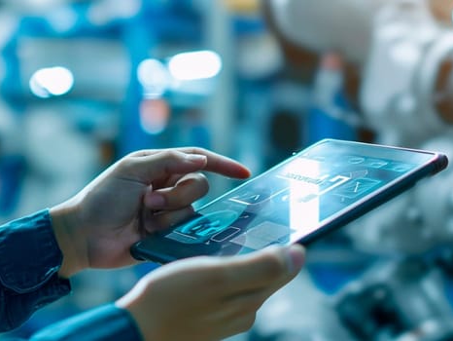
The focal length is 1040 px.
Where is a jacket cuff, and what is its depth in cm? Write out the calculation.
Position in the image: (27, 254)
Endpoints: (13, 220), (54, 292)
Span in the image = sqrt((54 - 13)^2 + (292 - 220)^2) = 83 px
Actual span ≈ 6.8 cm
Depth = focal length * actual span / span in the image = 1040 * 6.8 / 83 = 85.2 cm
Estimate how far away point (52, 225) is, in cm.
86.2
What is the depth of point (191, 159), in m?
0.86
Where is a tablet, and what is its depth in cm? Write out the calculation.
Position in the image: (295, 201)
Endpoints: (134, 256), (440, 154)
Span in the image = sqrt((440 - 134)^2 + (256 - 154)^2) = 323 px
Actual span ≈ 23.8 cm
Depth = focal length * actual span / span in the image = 1040 * 23.8 / 323 = 76.6 cm
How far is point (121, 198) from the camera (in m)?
0.86
